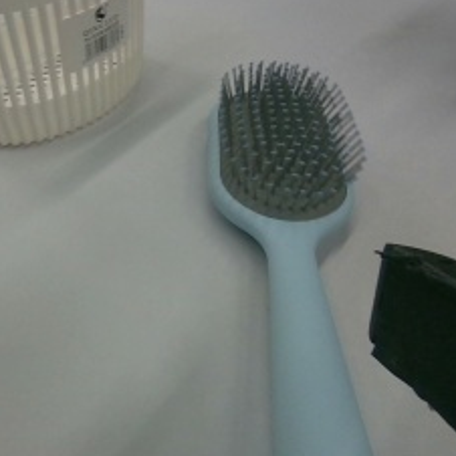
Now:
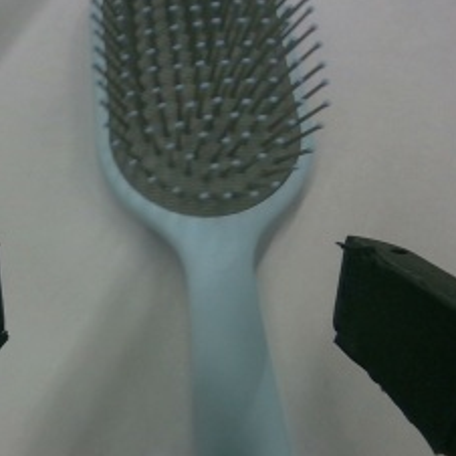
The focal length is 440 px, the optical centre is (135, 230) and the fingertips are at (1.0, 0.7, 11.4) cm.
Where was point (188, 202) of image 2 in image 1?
[271, 210]
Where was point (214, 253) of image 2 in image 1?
[289, 244]
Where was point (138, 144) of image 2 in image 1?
[241, 172]
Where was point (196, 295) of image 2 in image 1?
[275, 275]
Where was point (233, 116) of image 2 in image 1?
[304, 164]
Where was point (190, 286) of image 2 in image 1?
[270, 268]
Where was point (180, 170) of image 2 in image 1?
[267, 191]
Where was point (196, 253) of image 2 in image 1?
[275, 242]
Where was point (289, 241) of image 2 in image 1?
[339, 259]
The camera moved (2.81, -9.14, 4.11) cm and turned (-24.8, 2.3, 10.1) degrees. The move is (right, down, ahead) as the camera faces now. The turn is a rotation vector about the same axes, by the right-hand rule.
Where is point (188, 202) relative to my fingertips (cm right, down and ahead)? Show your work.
Same point in image 1: (271, 210)
Lens distortion: small
With the camera's turn undone = (271, 210) rotated by (24.8, -2.3, -10.1) degrees = (244, -22)
Parallax in y = -22 - 202 = -224 px
Pixels from centre = -22 - 230 = -252 px
Depth = (focal length × move down - pixels from centre × move ahead) / parallax = (440 × (-9.14) - (-252) × 4.11) / (-224) = (-4021.6 - (-1035.72)) / (-224) = -2985.88 / (-224) = 13.3 cm
Right of the camera = (x - centre x) × depth / focal length = (188 - 135) × 13.3 / 440 = 1.6 cm
Down from the camera = (y - centre y) × depth / focal length = (202 - 230) × 13.3 / 440 = -0.8 cm
From the fingertips = (right, down, depth) - fingertips = (1.6, -0.8, 13.3) - (1.0, 0.7, 11.4) = (0.6, -1.5, 1.9) cm
Would closing now pinch that exact spot? no
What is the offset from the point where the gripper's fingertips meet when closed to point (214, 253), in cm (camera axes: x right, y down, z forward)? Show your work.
Same point in image 1: (289, 244)
Lens distortion: small
With the camera's turn undone = (289, 244) rotated by (24.8, -2.3, -10.1) degrees = (266, 16)
Parallax in y = 16 - 253 = -237 px
Pixels from centre = 16 - 230 = -214 px
Depth = (focal length × move down - pixels from centre × move ahead) / parallax = (440 × (-9.14) - (-214) × 4.11) / (-237) = (-4021.6 - (-879.54)) / (-237) = -3142.06 / (-237) = 13.3 cm
Right of the camera = (x - centre x) × depth / focal length = (214 - 135) × 13.3 / 440 = 2.4 cm
Down from the camera = (y - centre y) × depth / focal length = (253 - 230) × 13.3 / 440 = 0.7 cm
From the fingertips = (right, down, depth) - fingertips = (2.4, 0.7, 13.3) - (1.0, 0.7, 11.4) = (1.4, 0.0, 1.9) cm
Would closing now pinch that exact spot? no
